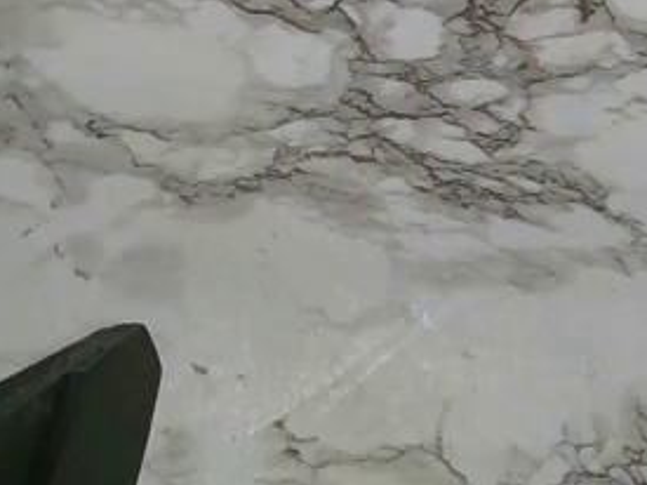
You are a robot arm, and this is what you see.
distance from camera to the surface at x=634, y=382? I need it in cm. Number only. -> 29.3
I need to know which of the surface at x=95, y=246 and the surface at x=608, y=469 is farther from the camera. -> surface at x=95, y=246
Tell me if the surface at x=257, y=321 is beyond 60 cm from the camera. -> no
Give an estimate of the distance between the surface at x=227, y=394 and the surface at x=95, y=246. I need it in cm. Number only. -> 7.1
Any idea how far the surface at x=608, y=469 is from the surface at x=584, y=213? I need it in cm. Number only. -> 8.6
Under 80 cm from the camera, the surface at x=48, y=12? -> yes
